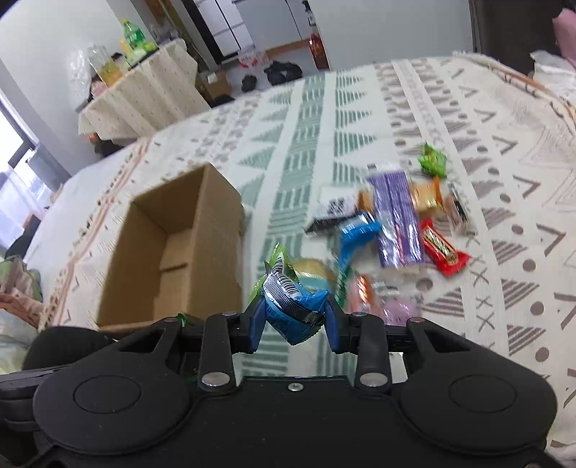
Estimate depth: point (349, 100). [centimeters] Round it. Use a full sentence.
Answer: Measured from the camera, point (349, 100) is 49 cm away.
Guess how far the patterned bedcover at (313, 144) is from the lens. [centimeters] Round it. Use a full sentence.
Answer: The depth at the patterned bedcover at (313, 144) is 43 cm.
how far the patterned bedcover at (313, 144) from the box at (173, 252)
[centimeters] Round it. Use a full sentence.
Answer: The patterned bedcover at (313, 144) and the box at (173, 252) are 29 cm apart.
which one is more distant the box at (173, 252) or the blue packet at (293, 311)
Use a full sentence.
Answer: Of the box at (173, 252) and the blue packet at (293, 311), the one farther from the camera is the box.
please estimate depth for point (392, 309)
[centimeters] Round it. Use a full sentence.
Answer: The depth of point (392, 309) is 22 cm.
How far is point (386, 18) from me, looking through this camera in centimeters? Round it. Use a full sentence.
Answer: The distance between the lens and point (386, 18) is 106 cm.
